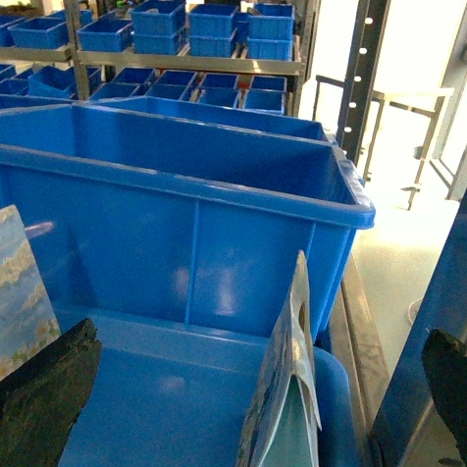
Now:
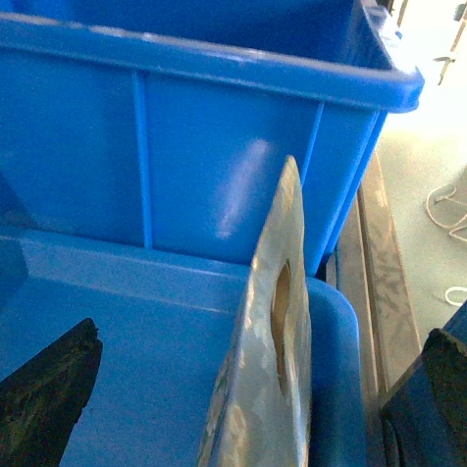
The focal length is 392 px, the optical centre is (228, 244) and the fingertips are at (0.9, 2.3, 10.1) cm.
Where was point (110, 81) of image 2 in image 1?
[178, 205]
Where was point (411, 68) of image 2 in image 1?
[370, 201]
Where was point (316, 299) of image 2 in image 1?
[315, 361]
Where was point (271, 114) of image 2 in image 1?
[282, 228]
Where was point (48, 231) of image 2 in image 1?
[105, 308]
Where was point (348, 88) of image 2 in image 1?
[330, 214]
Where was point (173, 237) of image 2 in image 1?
[206, 315]
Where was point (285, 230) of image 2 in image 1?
[302, 287]
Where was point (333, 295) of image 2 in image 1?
[328, 357]
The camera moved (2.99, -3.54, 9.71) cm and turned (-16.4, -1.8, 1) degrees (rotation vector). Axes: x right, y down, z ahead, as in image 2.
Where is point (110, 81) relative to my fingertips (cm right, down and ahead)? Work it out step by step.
Same point in image 1: (178, 205)
Lens distortion: small
With the camera's turn undone = (178, 205) rotated by (16.4, 1.8, -1) degrees = (186, 86)
Disparity in x = 186 − 110 = 76 px
Pixels from centre = 186 − 228 = -42 px
Depth = (focal length × move right − pixels from centre × move ahead) ÷ disparity = (392 × 2.99 − (-42) × 9.71) ÷ 76 = (1172.08 − (-407.82)) ÷ 76 = 1579.9 ÷ 76 = 20.8 cm
Right of the camera = (x − centre x) × depth ÷ focal length = (110 − 228) × 20.8 ÷ 392 = -6.3 cm
Down from the camera = (y − centre y) × depth ÷ focal length = (81 − 244) × 20.8 ÷ 392 = -8.6 cm
Offset = (right, down, depth) − fingertips = (-6.3, -8.6, 20.8) − (0.9, 2.3, 10.1) = (-7.2, -10.9, 10.7) cm
Would the fingertips close on that exact spot? no
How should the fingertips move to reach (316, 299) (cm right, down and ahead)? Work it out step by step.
Same point in image 1: (315, 361)
Lens distortion: small
With the camera's turn undone = (315, 361) rotated by (16.4, 1.8, -1) degrees = (325, 244)
Disparity in y = 244 − 299 = -55 px
Pixels from centre = 244 − 244 = 0 px
Depth = (focal length × move down − pixels from centre × move ahead) ÷ disparity = (392 × (-3.54) − 0 × 9.71) ÷ (-55) = (-1387.68 − 0) ÷ (-55) = -1387.68 ÷ (-55) = 25.2 cm
Right of the camera = (x − centre x) × depth ÷ focal length = (316 − 228) × 25.2 ÷ 392 = 5.7 cm
Down from the camera = (y − centre y) × depth ÷ focal length = (299 − 244) × 25.2 ÷ 392 = 3.5 cm
Offset = (right, down, depth) − fingertips = (5.7, 3.5, 25.2) − (0.9, 2.3, 10.1) = (4.8, 1.2, 15.1) cm
Would the fingertips close on that exact spot? no
